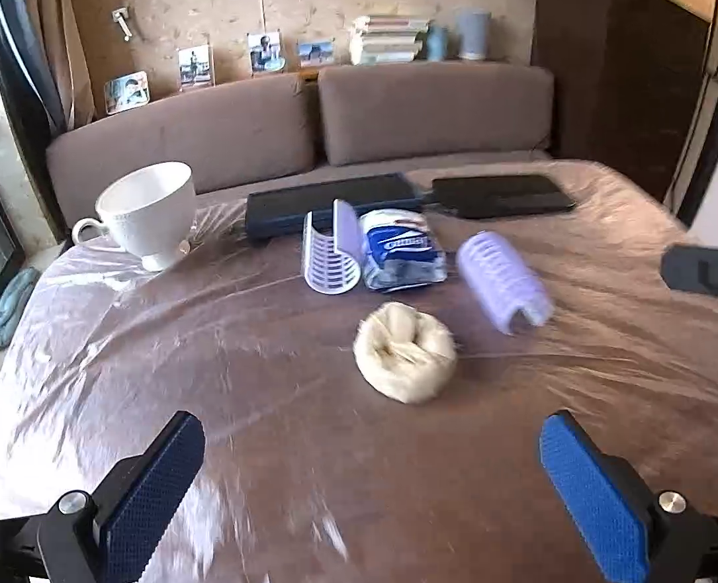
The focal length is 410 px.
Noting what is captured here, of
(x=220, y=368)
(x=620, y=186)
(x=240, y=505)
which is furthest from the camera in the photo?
(x=620, y=186)

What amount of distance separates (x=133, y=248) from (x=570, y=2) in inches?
67.45

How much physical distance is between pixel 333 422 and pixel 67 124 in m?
1.434

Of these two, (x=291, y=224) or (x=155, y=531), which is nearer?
(x=155, y=531)

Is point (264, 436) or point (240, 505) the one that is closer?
point (240, 505)

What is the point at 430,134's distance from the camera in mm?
1309

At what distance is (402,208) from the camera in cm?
31.9

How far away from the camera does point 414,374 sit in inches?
7.35

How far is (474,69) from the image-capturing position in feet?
3.970

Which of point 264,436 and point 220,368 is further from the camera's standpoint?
point 220,368

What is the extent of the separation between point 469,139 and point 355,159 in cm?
41.7

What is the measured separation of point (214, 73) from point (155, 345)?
1.356 metres

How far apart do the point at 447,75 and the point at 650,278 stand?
1181 millimetres

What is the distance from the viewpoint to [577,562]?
5.07 inches

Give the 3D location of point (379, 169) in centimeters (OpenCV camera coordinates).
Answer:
(6.6, -40.3, 130.2)

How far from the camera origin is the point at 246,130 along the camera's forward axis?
1.167m

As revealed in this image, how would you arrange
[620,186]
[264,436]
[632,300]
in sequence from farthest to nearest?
[620,186] > [632,300] > [264,436]

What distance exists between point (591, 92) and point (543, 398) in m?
1.516

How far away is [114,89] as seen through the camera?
110.7 cm

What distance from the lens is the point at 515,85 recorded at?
1.257 m

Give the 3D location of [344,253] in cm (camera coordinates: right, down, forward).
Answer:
(-0.9, -2.3, 24.8)

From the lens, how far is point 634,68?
1119 mm

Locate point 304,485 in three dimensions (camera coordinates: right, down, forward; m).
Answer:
(-0.025, 0.087, 0.166)
